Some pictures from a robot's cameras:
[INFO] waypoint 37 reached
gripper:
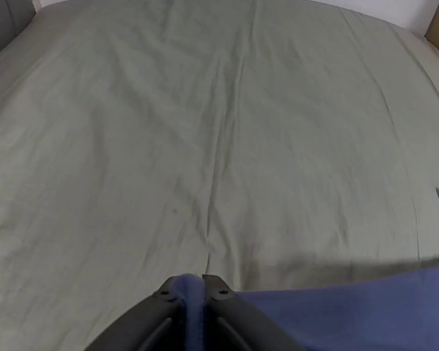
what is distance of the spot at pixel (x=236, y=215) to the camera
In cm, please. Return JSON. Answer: {"result_cm": 25.4}
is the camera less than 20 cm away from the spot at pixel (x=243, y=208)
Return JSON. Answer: {"result": false}
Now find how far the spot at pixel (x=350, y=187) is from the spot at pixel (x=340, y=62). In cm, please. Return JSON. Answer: {"result_cm": 30.1}
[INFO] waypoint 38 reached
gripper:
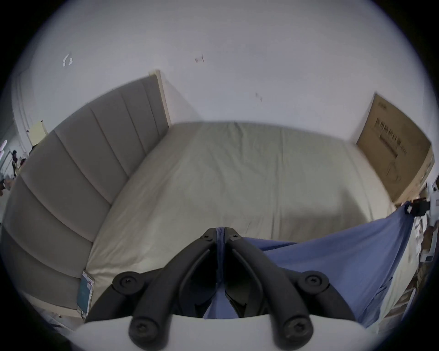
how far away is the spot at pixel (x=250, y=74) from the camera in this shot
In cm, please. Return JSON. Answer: {"result_cm": 55.3}
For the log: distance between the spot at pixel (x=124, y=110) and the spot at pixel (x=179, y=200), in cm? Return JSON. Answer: {"result_cm": 43.6}
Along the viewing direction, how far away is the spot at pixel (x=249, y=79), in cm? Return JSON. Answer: {"result_cm": 57.6}
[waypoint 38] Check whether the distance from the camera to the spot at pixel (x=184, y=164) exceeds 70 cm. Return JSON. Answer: {"result": false}
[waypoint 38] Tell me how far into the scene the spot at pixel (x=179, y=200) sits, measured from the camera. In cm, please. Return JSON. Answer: {"result_cm": 39.8}
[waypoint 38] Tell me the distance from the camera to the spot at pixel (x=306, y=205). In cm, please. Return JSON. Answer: {"result_cm": 36.1}
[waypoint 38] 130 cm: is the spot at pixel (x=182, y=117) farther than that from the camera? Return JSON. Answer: {"result": false}
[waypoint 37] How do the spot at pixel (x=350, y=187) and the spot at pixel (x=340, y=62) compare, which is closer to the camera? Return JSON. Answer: {"result": "spot at pixel (x=350, y=187)"}
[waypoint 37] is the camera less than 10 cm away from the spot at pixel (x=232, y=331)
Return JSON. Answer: {"result": true}
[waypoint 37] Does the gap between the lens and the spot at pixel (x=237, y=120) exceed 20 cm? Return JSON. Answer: {"result": true}
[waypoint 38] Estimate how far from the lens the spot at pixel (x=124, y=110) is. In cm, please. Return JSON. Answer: {"result_cm": 39.7}
